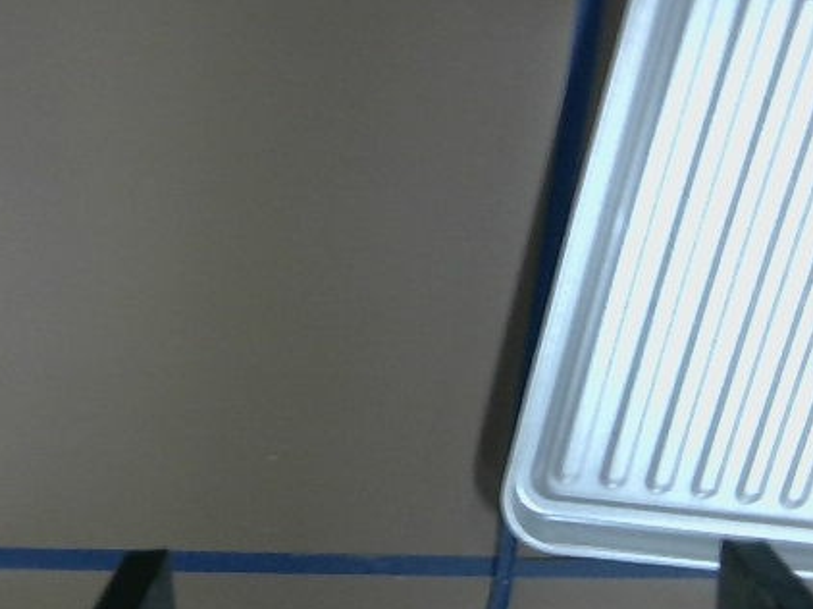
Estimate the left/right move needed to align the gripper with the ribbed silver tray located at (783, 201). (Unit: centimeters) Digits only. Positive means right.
+14.2
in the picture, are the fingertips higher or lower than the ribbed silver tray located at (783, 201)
lower
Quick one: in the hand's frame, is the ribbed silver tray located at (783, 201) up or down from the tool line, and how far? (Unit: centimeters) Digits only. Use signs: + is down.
-5.4
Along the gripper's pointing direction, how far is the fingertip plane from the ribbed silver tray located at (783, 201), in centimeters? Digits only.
18.6
